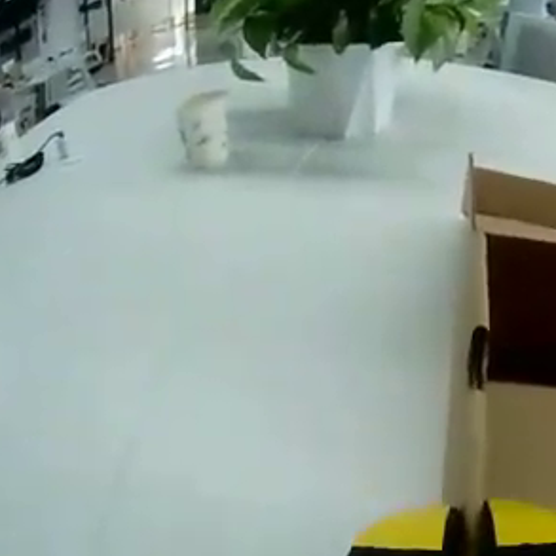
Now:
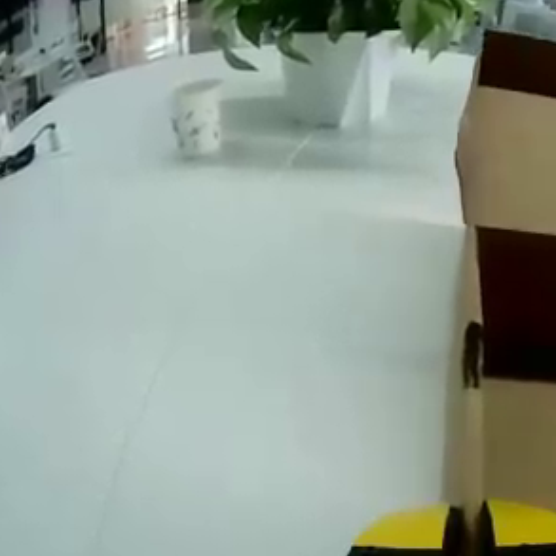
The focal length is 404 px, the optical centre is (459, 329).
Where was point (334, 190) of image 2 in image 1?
[340, 200]
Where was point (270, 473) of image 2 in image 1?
[272, 475]
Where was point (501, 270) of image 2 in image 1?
[508, 276]
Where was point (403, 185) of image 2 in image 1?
[407, 194]
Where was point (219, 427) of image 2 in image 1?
[223, 430]
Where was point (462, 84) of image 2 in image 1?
[466, 95]
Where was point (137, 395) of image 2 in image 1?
[143, 398]
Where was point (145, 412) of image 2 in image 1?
[150, 415]
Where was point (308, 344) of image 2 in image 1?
[312, 350]
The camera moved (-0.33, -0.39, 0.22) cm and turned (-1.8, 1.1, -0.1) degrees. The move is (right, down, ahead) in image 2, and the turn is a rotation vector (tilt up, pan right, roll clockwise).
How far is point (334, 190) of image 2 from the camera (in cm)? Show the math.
In image 1: (340, 200)
Lens distortion: too large to triangulate
Estimated depth ≈ 34.6 cm
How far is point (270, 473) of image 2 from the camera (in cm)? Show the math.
In image 1: (272, 475)
Lens distortion: too large to triangulate
Estimated depth ≈ 18.2 cm
